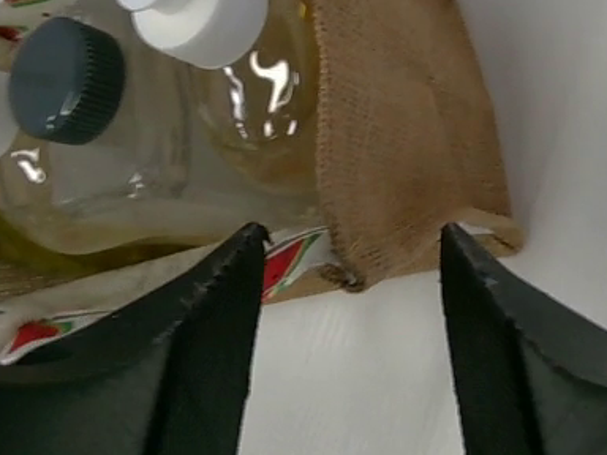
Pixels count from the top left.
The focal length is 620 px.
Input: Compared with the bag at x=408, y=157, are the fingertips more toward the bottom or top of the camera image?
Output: Bottom
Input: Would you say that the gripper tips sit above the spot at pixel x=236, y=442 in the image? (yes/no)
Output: Yes
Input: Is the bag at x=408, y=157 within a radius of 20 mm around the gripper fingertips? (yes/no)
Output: No
